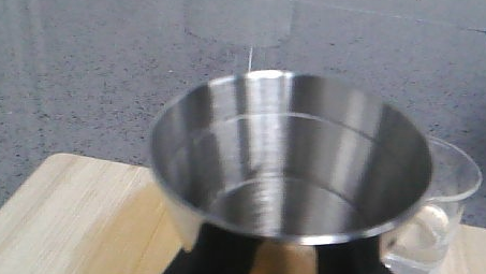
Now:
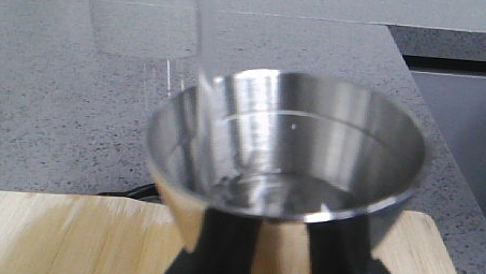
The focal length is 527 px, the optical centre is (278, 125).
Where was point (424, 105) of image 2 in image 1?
out of view
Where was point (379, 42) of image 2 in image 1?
[477, 49]
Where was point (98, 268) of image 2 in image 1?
hidden
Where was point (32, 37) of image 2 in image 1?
[134, 14]
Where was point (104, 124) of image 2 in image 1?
hidden
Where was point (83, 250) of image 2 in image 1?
hidden
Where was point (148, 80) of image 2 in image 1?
[241, 66]
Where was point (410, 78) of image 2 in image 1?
out of view
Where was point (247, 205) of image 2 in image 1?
moved
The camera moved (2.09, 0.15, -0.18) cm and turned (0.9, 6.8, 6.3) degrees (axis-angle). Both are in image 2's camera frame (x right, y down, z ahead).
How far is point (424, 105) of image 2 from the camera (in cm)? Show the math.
Match in image 1: out of view, so can't triangulate
Estimated depth ≈ 47.9 cm
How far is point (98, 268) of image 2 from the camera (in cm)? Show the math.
Match in image 1: hidden, so can't triangulate
Estimated depth ≈ 25.3 cm
